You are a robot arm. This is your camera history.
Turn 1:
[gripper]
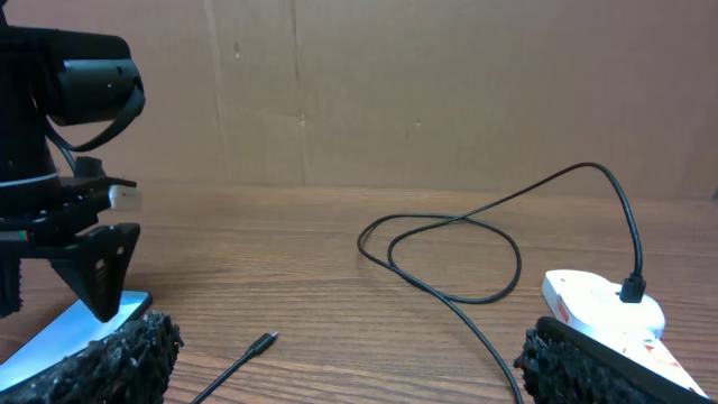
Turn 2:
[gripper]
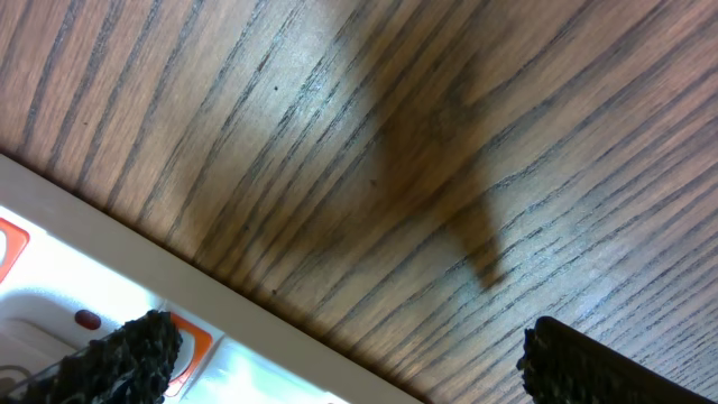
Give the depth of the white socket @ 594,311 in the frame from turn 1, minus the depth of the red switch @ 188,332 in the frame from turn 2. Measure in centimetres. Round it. 19 centimeters.
